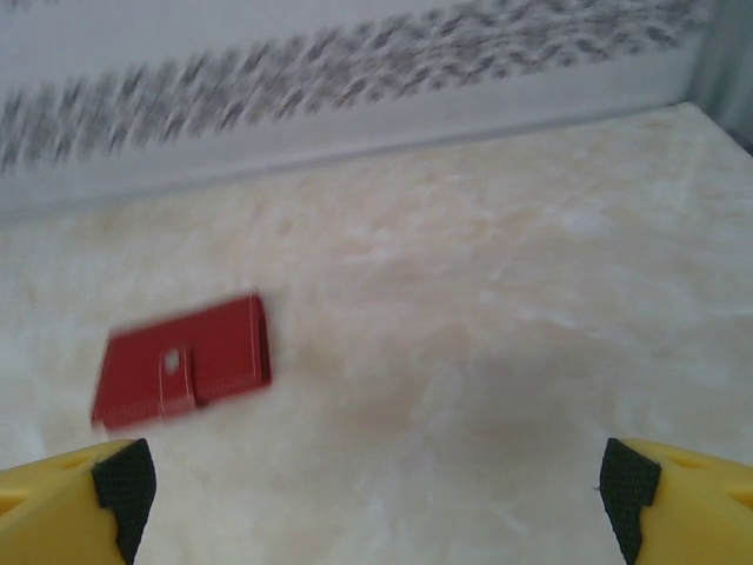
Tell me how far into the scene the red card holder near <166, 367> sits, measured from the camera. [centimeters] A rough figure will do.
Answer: Roughly 28 centimeters.
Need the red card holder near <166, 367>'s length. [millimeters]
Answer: Roughly 107 millimeters.
